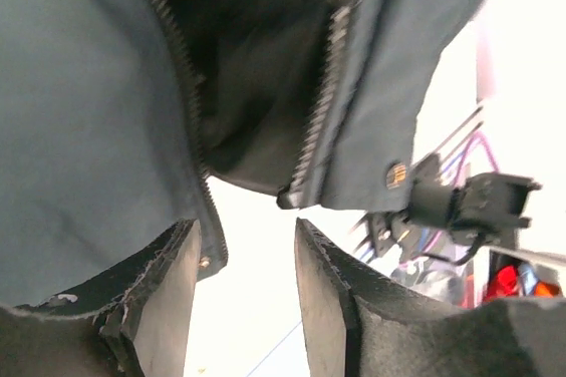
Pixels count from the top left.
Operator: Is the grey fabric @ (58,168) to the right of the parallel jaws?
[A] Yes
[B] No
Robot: B
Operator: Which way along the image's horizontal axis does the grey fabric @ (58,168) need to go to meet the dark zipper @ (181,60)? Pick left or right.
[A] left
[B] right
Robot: B
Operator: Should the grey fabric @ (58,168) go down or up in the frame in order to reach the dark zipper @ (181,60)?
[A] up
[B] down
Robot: A
